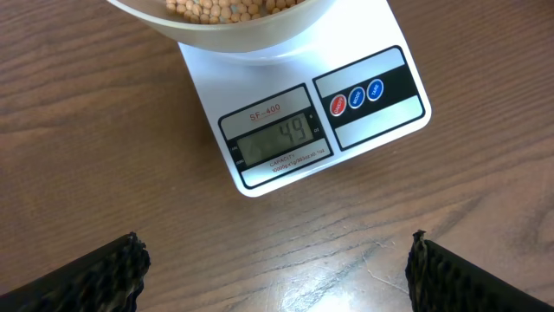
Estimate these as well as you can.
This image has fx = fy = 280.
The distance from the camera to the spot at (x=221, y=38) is 130mm.
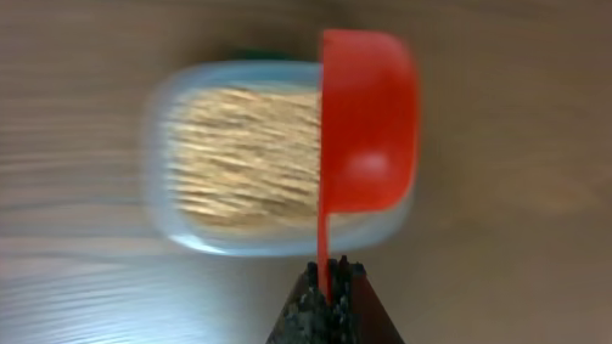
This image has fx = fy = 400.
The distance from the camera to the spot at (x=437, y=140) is 360mm.
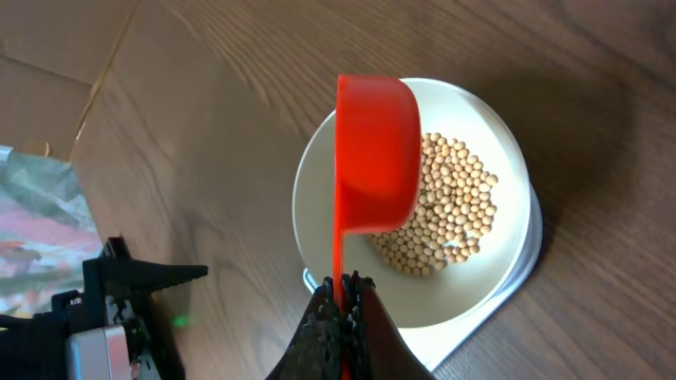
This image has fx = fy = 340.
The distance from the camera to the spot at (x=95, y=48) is 729mm.
